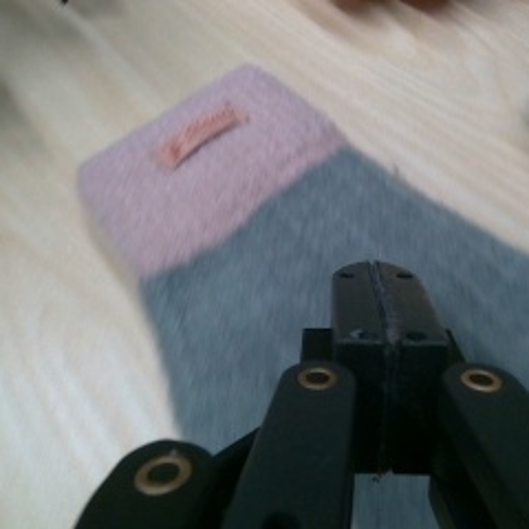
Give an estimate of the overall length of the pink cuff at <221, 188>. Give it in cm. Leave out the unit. 8.4
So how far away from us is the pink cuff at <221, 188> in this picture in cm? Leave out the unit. 16.2
